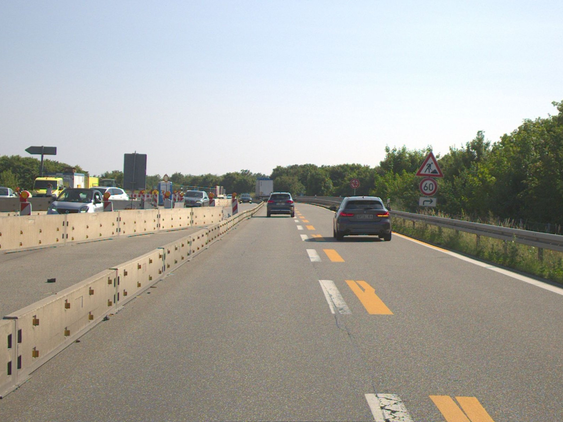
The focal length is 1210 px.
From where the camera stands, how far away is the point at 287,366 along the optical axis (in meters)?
10.3

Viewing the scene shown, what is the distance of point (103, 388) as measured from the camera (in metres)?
9.22

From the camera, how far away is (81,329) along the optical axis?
11364 millimetres

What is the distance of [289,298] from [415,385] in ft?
25.1

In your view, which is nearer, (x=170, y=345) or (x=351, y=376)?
(x=351, y=376)

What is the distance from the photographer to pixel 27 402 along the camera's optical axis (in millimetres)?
8502

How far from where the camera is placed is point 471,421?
800 centimetres

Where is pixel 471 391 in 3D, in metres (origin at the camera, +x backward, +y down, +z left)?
(-9.24, 1.37, -1.46)

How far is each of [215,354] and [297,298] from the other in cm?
592

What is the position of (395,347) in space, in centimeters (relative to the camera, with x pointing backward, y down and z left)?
(-1176, 132, -111)

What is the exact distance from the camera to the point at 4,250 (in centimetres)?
2767

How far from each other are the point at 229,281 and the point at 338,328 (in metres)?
6.94

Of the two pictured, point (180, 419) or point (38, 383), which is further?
point (38, 383)

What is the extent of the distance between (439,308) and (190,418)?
8.16 meters

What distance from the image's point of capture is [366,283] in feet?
64.6

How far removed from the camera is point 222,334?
1253 centimetres

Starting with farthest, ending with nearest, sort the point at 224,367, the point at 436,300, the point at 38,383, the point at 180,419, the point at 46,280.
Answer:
the point at 46,280 → the point at 436,300 → the point at 224,367 → the point at 38,383 → the point at 180,419

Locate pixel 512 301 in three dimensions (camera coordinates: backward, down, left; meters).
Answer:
(-16.92, 1.27, -3.24)

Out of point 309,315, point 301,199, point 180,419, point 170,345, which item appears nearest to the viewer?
point 180,419

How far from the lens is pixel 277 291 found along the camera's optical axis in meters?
18.0

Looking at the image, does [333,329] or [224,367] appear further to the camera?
[333,329]

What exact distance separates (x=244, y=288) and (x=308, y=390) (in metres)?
9.49

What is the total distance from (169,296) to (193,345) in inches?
207
